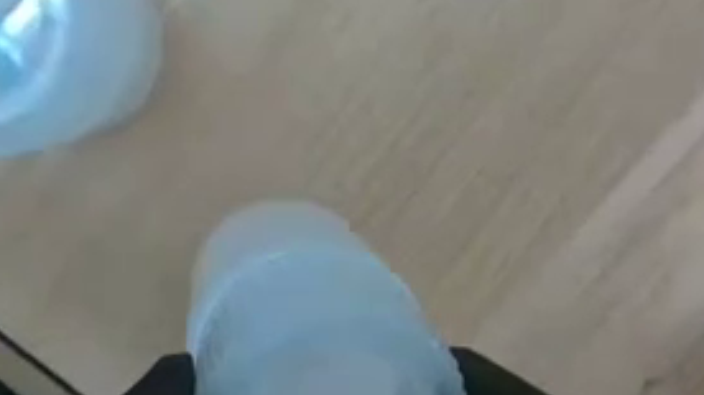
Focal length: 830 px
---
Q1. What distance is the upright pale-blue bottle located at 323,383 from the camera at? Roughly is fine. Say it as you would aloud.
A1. Eighty-seven millimetres

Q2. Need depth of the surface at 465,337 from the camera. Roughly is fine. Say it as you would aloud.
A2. One hundred sixty-one millimetres

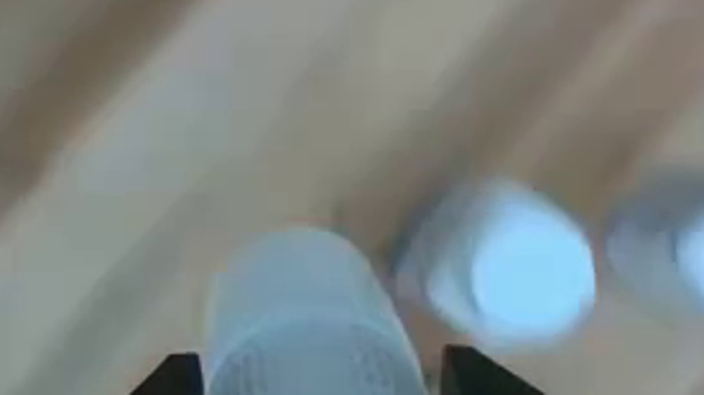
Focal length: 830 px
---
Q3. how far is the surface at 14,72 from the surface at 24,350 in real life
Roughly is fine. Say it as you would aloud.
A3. One hundred five millimetres

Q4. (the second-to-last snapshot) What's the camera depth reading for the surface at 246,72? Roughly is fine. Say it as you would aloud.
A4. One hundred forty-nine millimetres

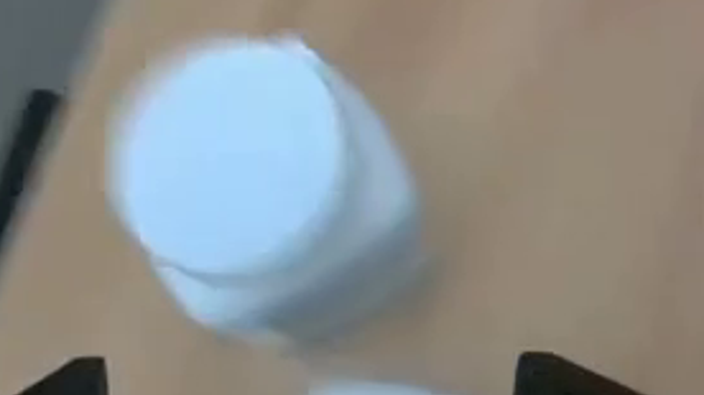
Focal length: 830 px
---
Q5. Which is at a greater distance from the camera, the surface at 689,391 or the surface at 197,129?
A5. The surface at 689,391

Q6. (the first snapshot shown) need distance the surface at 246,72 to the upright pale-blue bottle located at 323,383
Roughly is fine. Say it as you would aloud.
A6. Seventy-six millimetres

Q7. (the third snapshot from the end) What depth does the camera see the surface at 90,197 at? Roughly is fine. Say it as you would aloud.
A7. One hundred forty-eight millimetres

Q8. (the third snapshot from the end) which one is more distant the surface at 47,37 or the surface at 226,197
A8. The surface at 226,197

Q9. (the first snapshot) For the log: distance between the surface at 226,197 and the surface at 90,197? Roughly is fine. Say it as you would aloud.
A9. Twenty-five millimetres

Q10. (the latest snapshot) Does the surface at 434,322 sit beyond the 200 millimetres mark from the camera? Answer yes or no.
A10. Yes

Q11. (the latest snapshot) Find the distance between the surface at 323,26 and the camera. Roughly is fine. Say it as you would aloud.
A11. Three hundred sixty-nine millimetres

